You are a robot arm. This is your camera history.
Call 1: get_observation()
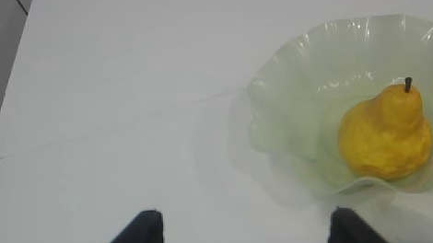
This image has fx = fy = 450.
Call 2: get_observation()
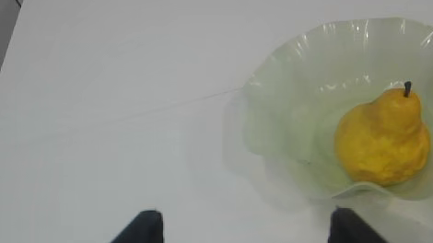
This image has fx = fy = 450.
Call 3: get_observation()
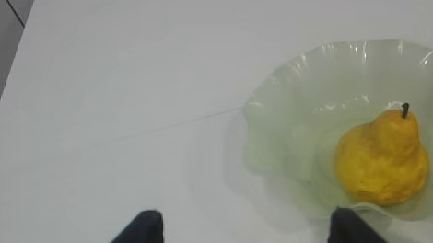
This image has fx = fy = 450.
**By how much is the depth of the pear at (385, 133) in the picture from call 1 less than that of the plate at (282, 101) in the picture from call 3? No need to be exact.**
11 centimetres

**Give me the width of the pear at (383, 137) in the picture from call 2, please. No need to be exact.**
7 centimetres

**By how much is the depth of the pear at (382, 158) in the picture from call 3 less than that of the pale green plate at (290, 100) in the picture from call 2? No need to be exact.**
10 centimetres

